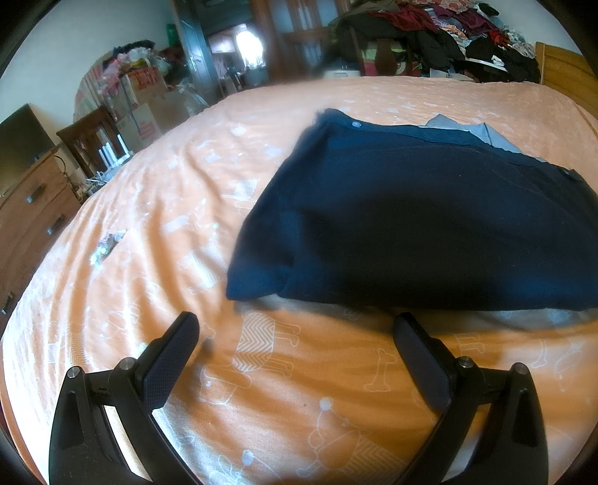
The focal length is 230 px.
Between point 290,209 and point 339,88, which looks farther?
point 339,88

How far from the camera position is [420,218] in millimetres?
115

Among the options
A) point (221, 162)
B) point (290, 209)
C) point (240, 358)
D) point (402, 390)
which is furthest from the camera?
point (221, 162)

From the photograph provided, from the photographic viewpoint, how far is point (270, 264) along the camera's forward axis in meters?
0.12

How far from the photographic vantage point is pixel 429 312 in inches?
4.18

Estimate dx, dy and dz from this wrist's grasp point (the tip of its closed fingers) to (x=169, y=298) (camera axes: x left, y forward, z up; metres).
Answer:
(0.088, 0.006, 0.001)

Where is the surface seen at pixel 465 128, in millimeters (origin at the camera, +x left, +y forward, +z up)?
(-268, 256, 193)

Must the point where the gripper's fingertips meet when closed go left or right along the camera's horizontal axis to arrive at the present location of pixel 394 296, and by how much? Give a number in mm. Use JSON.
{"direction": "right", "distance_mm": 44}

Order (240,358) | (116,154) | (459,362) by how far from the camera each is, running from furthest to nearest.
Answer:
(116,154) > (240,358) > (459,362)

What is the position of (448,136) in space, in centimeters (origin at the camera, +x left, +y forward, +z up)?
(-19.1, 22.0, 14.4)

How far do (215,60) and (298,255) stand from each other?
104.45 inches

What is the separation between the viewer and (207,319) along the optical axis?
12.5 cm

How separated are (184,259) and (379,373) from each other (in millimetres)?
155

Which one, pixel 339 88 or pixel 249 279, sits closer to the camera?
pixel 249 279

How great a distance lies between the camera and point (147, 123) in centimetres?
108.8

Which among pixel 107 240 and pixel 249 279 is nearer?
pixel 249 279

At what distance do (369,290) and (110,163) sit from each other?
163.1 cm

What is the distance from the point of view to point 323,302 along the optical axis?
112 mm

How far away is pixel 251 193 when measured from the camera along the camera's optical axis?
0.710 feet

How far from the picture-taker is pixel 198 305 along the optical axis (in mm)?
133

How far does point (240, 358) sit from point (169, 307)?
0.06 meters

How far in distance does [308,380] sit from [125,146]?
1.62 meters

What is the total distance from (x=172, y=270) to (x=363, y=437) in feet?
0.54

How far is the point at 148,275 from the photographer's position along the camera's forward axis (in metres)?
0.15

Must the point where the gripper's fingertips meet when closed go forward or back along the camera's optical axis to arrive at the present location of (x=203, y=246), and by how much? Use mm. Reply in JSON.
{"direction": "forward", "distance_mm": 42}

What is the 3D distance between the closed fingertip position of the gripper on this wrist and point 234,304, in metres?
0.04

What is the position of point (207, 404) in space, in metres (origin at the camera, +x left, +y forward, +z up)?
(0.044, 0.085, -0.075)
